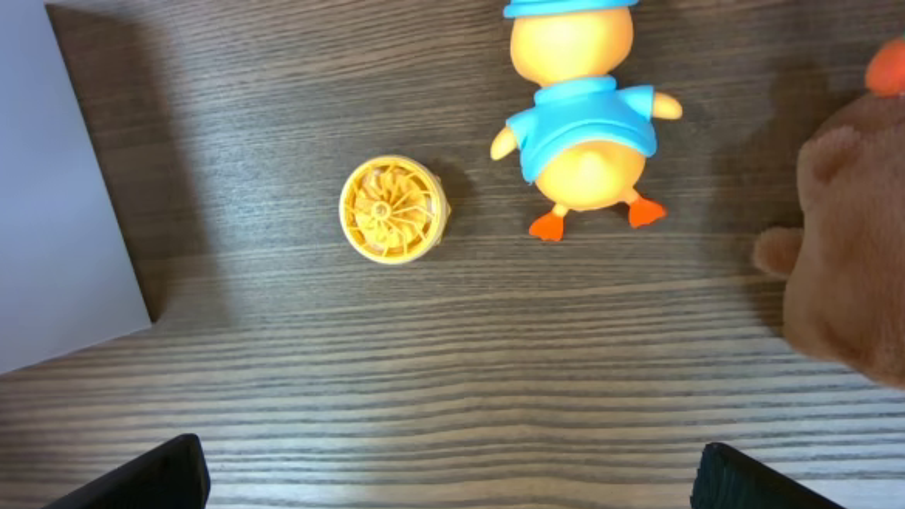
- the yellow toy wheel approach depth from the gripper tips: 159 mm.
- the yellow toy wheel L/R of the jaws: Left.
